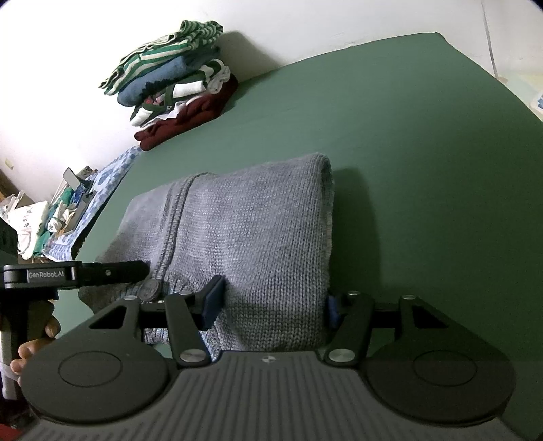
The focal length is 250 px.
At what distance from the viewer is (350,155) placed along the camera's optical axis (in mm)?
242

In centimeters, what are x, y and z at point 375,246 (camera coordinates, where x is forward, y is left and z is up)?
(17.2, -7.7, -2.0)

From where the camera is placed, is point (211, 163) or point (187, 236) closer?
point (187, 236)

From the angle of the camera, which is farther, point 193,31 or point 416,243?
point 193,31

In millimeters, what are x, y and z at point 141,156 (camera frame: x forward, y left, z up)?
(578, 331, 159)

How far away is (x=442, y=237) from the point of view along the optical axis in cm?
14.9

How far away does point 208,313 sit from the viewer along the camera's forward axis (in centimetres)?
9.6

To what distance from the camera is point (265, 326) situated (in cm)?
11.3

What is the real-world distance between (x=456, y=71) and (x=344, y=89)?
0.194 metres

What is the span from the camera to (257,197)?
0.171 meters

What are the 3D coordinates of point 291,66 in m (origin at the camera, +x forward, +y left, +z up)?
(0.523, -0.051, 0.359)

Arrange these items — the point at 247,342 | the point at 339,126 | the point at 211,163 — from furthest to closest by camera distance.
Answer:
the point at 211,163
the point at 339,126
the point at 247,342

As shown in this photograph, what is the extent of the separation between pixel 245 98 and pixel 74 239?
0.560 m

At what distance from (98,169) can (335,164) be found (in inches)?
43.87

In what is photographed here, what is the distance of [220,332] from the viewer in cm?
12.2

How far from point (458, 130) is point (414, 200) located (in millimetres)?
113

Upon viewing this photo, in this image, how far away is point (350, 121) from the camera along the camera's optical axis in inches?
11.07

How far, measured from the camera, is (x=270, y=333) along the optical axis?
111mm

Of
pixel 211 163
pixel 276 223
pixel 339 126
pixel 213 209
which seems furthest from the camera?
pixel 211 163

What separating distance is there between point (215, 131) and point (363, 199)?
12.87 inches

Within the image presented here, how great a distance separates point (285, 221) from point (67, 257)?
25.09 inches

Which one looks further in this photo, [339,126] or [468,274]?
[339,126]

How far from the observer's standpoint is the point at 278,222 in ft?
0.502
